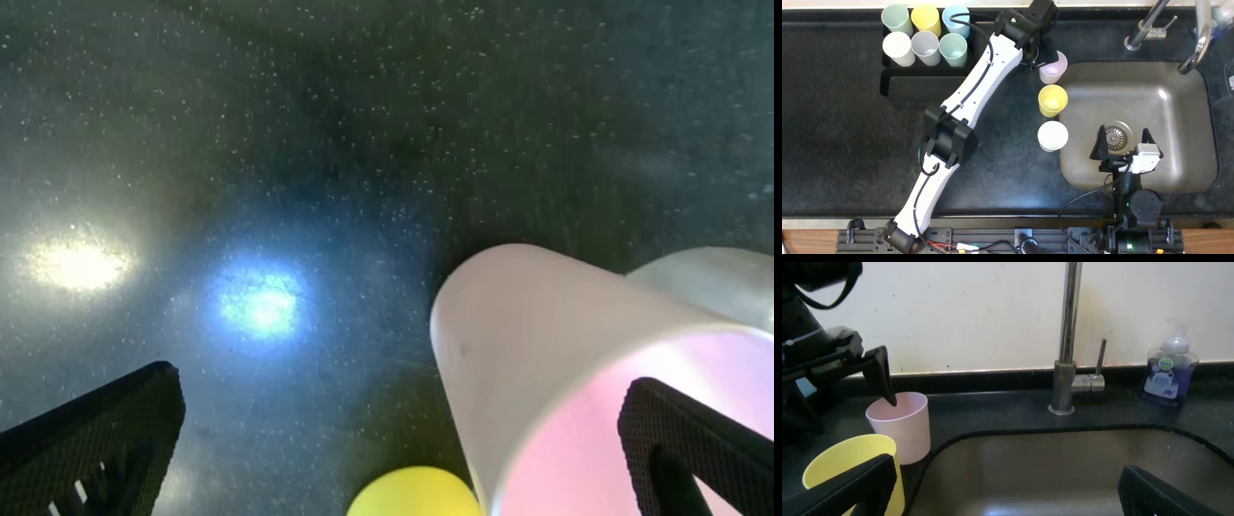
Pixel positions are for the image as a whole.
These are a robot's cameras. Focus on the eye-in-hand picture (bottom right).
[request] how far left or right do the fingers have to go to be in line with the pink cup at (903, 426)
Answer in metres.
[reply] 0.127 m left
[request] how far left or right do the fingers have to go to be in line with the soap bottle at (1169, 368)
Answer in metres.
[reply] 0.276 m right
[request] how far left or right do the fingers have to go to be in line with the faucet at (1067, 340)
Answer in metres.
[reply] 0.089 m right
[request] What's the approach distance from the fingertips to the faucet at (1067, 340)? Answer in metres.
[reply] approx. 0.284 m
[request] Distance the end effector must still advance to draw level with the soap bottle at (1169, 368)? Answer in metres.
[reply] approx. 0.299 m
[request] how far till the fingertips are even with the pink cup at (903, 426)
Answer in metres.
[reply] approx. 0.149 m
